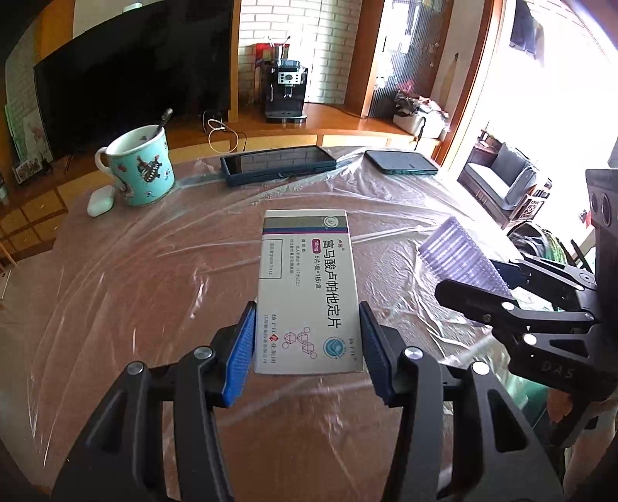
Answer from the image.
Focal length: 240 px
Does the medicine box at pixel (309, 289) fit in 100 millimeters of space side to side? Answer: yes
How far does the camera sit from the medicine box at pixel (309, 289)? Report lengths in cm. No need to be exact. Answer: about 11 centimeters
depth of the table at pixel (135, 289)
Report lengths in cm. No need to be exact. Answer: about 18 centimeters
